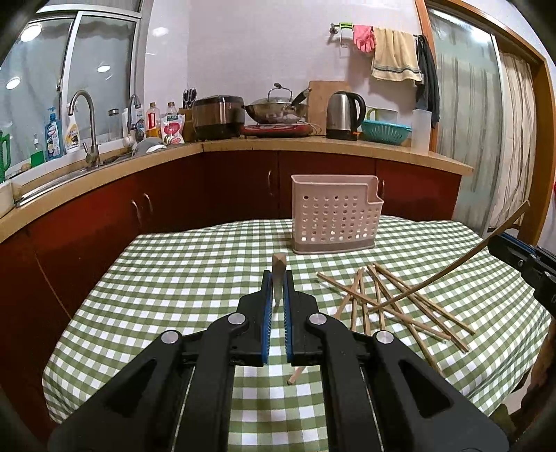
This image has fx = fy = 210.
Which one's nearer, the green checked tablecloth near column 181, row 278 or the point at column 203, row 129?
green checked tablecloth near column 181, row 278
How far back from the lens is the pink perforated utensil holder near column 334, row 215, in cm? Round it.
39
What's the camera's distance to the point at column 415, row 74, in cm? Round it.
77
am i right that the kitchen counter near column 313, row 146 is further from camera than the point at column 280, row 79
No
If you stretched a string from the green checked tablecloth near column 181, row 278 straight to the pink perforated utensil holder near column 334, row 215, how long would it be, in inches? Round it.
12
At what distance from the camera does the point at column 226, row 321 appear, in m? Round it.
0.07
